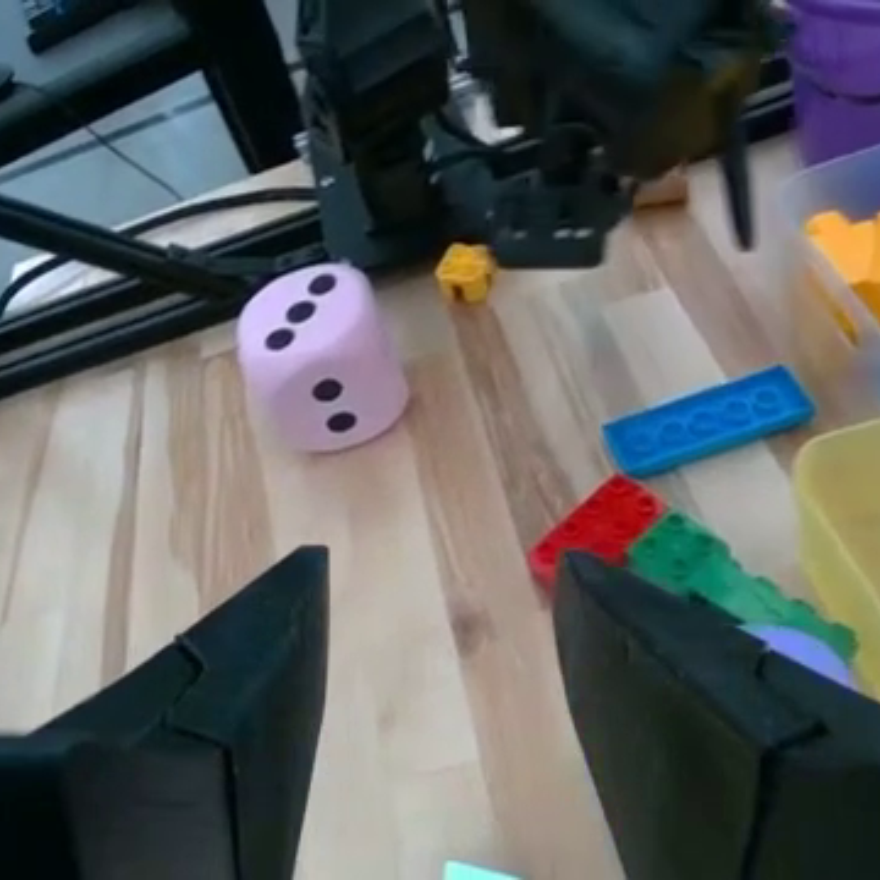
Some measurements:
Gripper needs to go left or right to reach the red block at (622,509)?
right
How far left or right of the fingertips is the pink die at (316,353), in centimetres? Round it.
4 centimetres left
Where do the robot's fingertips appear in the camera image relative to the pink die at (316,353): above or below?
below
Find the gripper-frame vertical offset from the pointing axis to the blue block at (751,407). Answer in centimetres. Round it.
7 centimetres down
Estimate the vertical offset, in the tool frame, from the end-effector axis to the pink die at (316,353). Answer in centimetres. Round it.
5 centimetres down
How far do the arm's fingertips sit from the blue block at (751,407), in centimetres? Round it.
34 centimetres
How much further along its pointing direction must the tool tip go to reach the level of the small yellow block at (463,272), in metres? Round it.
0.42 metres
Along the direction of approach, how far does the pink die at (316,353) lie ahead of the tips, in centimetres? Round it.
31 centimetres
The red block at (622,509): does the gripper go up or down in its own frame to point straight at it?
down
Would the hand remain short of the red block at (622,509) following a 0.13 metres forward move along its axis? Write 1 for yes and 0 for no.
1
